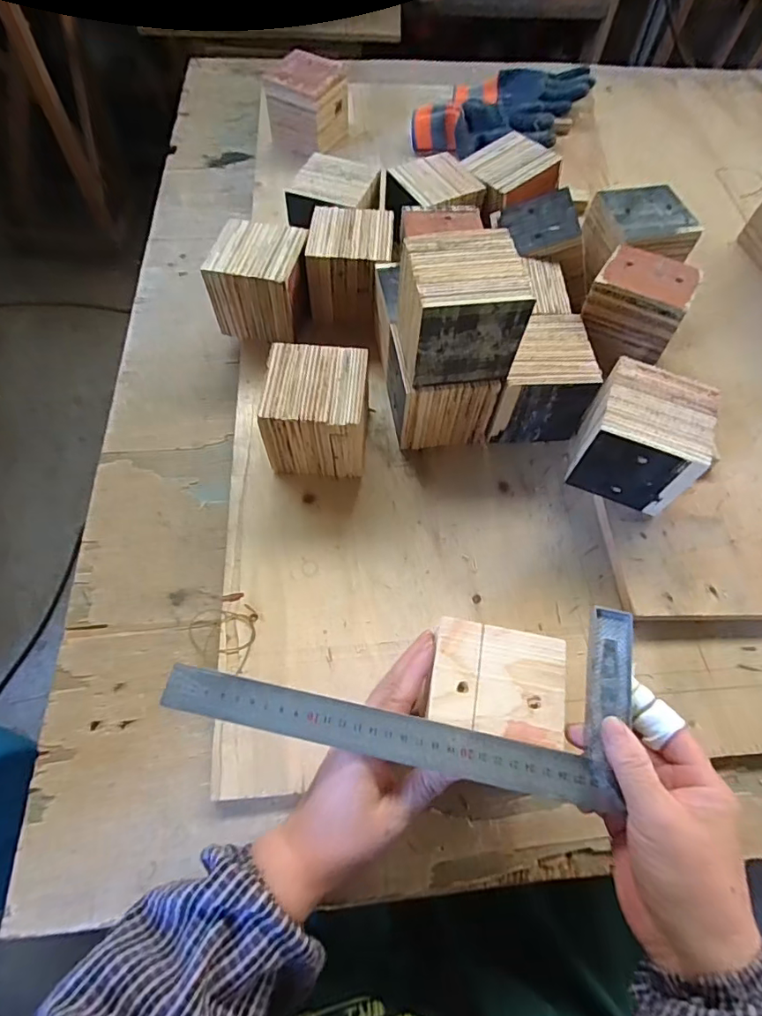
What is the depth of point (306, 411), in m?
0.457
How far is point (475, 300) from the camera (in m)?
0.397
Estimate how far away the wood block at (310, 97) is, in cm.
78.7
